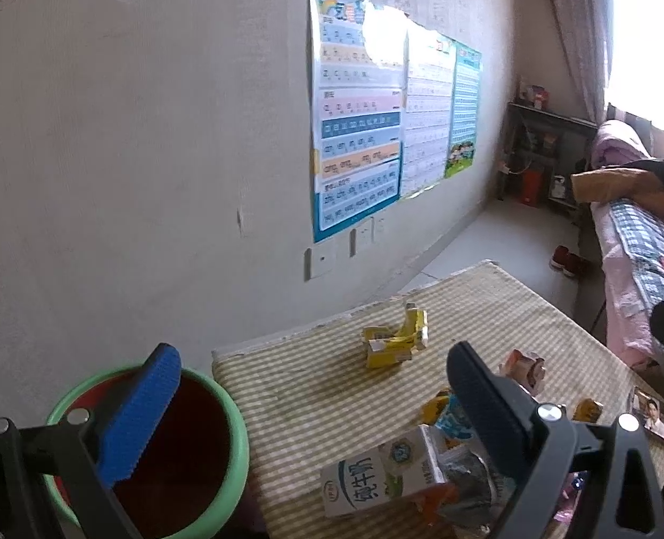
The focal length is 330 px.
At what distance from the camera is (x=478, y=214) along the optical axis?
192.7 cm

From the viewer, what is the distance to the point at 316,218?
76.0 cm

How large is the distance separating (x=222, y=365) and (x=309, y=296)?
1.540ft

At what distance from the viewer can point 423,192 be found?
117.6cm

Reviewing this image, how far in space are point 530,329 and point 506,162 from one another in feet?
7.017

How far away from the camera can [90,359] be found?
1.422 ft

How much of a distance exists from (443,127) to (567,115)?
176.7 centimetres

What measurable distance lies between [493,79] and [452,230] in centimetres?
92.7

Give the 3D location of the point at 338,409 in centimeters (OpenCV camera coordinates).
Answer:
(0.9, 16.2, 35.5)

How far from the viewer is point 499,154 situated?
2008mm

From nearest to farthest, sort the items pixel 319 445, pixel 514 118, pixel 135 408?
pixel 135 408, pixel 319 445, pixel 514 118

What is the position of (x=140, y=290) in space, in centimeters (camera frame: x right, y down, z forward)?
(-31.8, 3.9, 47.8)

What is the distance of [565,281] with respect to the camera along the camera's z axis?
1348mm

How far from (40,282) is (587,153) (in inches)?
115.71

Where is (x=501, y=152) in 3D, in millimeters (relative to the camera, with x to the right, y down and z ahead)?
(1256, -837, 2060)

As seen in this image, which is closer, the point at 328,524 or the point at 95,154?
the point at 328,524

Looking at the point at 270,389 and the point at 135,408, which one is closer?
the point at 135,408

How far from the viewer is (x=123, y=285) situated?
17.73 inches

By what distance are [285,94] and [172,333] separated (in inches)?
19.72

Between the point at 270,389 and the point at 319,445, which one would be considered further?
the point at 270,389

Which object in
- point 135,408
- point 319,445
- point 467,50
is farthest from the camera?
point 467,50

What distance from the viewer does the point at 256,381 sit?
382mm

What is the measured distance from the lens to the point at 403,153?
959mm
